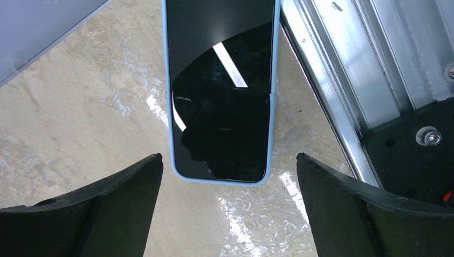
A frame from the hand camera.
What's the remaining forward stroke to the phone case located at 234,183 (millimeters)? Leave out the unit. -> 8
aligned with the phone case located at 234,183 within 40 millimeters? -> yep
